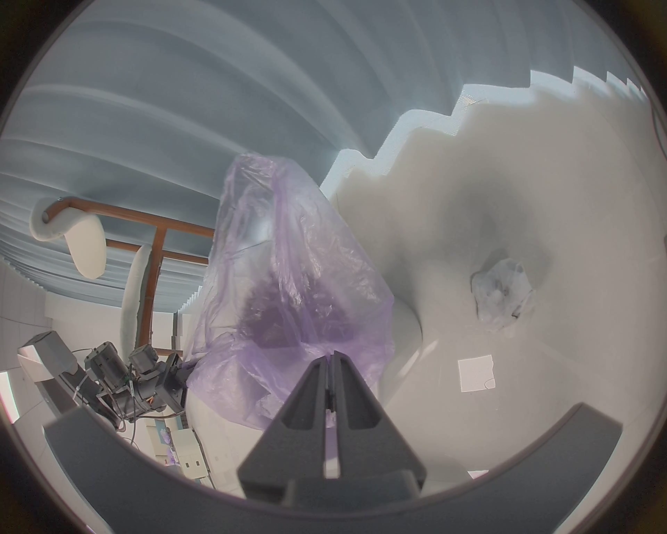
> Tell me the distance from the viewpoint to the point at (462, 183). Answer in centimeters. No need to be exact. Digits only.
28
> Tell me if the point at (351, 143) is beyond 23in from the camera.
Nope.
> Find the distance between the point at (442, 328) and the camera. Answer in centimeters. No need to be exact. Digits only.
28
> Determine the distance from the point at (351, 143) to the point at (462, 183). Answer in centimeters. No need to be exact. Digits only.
28
